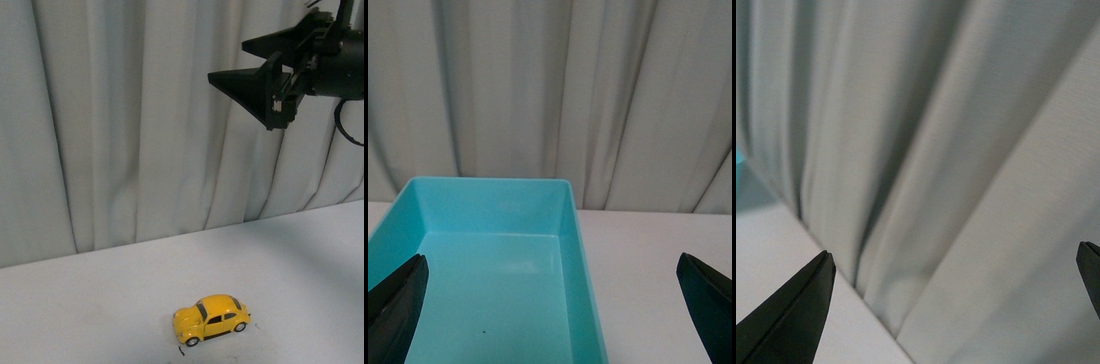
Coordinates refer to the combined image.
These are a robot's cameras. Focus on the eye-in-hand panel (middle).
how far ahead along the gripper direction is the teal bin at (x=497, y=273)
Approximately 0.246 m.

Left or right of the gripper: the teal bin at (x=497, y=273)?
Left.

